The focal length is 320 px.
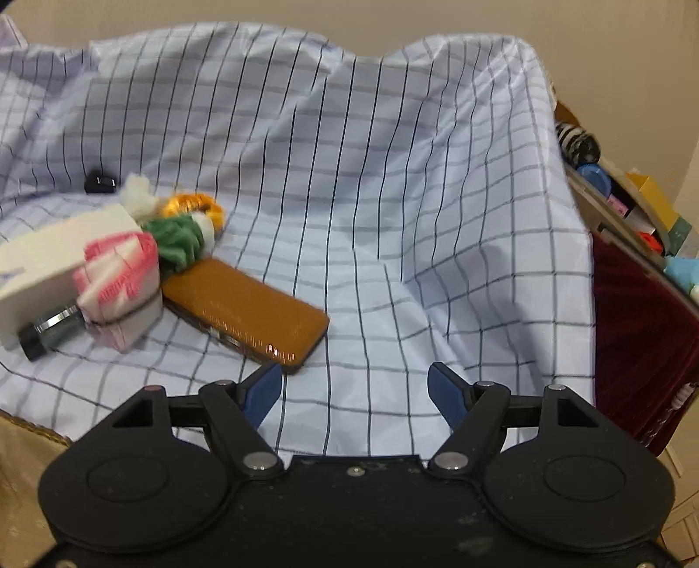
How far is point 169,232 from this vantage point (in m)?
0.282

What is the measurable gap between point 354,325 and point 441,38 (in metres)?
0.428

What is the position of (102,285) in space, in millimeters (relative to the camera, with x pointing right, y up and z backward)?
(-190, 0, -187)

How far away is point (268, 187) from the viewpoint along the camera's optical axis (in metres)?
0.440

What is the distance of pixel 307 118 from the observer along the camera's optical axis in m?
0.396

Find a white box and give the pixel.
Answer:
(48, 267)

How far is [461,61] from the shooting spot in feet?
1.272

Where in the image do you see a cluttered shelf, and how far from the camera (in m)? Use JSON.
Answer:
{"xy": [634, 210], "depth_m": 0.315}

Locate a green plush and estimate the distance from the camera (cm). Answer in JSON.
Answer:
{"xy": [179, 240], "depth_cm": 28.4}

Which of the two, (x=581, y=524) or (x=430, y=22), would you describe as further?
(x=430, y=22)

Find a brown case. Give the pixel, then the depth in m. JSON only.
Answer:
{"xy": [249, 310], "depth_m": 0.279}

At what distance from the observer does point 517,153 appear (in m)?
0.308

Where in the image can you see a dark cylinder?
(48, 332)

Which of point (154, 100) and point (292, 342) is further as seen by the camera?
point (154, 100)

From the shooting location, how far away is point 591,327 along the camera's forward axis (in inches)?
8.19

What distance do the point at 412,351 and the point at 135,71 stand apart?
51.9 cm

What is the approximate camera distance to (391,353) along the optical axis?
30.0 cm

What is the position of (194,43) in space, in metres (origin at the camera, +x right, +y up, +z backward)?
(-0.235, 0.348, -0.326)

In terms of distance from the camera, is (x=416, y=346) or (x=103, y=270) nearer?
(x=103, y=270)

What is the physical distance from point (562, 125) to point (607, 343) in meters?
0.282

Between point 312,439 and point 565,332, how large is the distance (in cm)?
20.7

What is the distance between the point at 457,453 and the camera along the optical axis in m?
0.058
